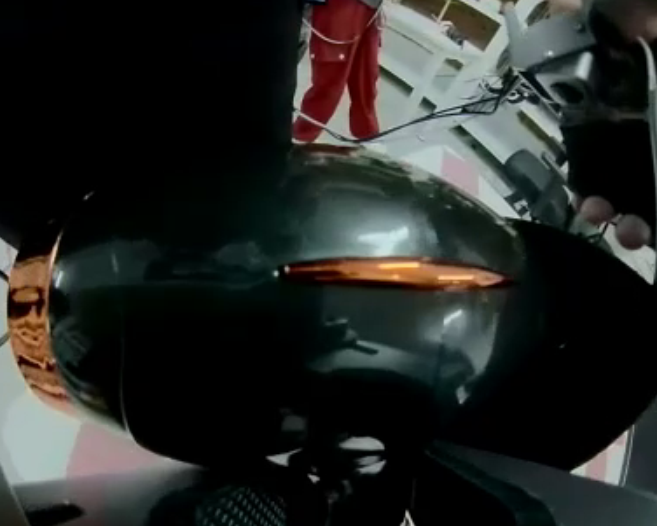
**Question:** how far between point (x=448, y=135) and point (x=507, y=149)
Measure in meters. Answer in JSON.
**Answer:** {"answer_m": 0.54}

**Question:** how far between point (x=456, y=173) and point (x=512, y=121)
Measure in meters. Answer in JSON.
**Answer:** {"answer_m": 2.42}

**Question:** how far between point (x=507, y=477) and point (x=505, y=165)
Measure in meters. Answer in JSON.
**Answer:** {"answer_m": 1.71}

**Question:** What depth does the camera see point (x=549, y=117) at? Measure in meters. Answer in JSON.
**Answer:** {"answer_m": 1.57}

**Question:** Would you say point (x=448, y=135) sits under 0.9 meters away from the camera? Answer in JSON.
**Answer:** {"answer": false}

